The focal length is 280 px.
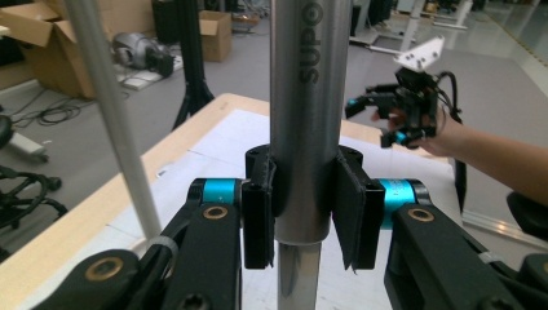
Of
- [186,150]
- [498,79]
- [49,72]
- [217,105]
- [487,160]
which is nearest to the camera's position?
[487,160]

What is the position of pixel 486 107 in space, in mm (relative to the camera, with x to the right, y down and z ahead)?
(1782, -396, 2334)

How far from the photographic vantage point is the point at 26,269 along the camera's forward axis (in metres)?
0.350

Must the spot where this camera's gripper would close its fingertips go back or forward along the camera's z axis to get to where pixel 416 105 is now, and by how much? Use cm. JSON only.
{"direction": "forward", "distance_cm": 30.5}

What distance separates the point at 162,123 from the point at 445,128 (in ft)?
5.562

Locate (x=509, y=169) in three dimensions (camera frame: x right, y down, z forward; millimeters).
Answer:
(375, 24, 442)

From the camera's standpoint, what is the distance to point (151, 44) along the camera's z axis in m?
2.368

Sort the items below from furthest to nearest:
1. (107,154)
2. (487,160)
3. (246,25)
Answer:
1. (246,25)
2. (107,154)
3. (487,160)

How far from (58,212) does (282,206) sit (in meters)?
1.409

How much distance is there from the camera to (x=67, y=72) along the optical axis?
1.859 metres

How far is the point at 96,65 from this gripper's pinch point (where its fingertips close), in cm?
16.0

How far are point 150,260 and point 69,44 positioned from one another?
218.3cm

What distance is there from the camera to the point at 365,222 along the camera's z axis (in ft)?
0.233

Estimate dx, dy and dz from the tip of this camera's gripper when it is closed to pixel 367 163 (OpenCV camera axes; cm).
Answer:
(17.8, 0.9, 44.9)

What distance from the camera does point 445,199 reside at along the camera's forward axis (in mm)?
496

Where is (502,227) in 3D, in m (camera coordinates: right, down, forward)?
(1.040, 0.333, 1.270)

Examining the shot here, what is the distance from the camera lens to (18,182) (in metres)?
1.204

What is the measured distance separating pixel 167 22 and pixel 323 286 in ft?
10.620

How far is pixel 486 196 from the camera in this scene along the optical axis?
4.662 ft

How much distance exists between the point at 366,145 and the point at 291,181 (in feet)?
1.862

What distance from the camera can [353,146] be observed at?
60.8 centimetres

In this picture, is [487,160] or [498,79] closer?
[487,160]

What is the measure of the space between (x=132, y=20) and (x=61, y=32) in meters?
1.265

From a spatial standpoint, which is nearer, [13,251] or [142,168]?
[142,168]

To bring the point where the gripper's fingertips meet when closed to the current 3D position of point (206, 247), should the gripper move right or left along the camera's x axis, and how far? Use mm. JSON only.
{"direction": "left", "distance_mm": 24}

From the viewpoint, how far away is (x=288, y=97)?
79mm

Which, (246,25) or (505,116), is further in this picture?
(246,25)
